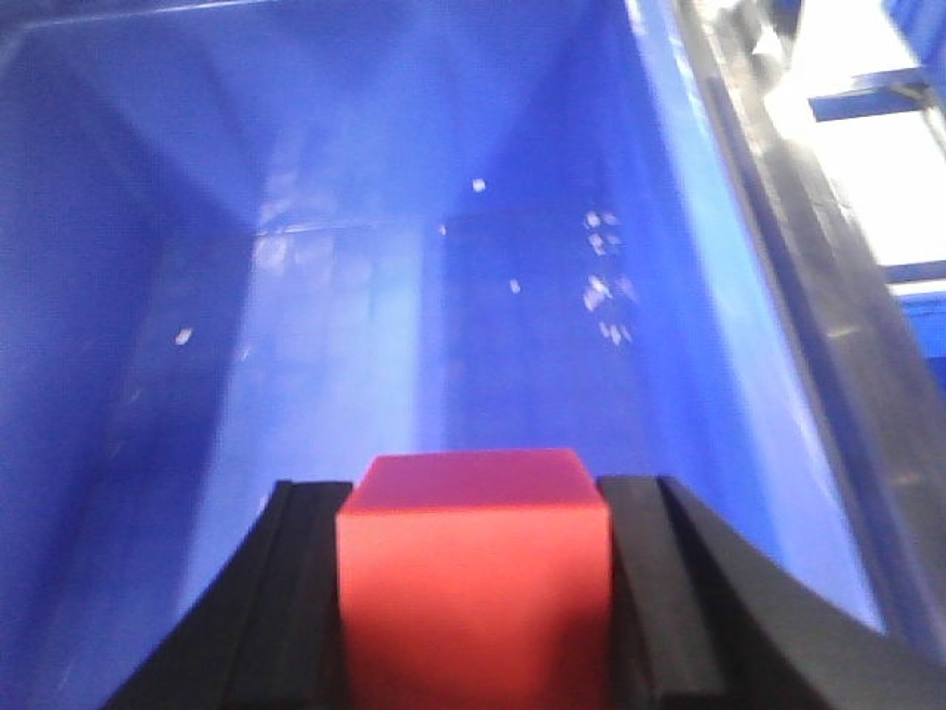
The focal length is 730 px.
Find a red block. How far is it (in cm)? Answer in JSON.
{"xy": [475, 555], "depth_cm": 9.1}
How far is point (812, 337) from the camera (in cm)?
42.5
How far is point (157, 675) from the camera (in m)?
0.071
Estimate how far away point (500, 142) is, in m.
0.471
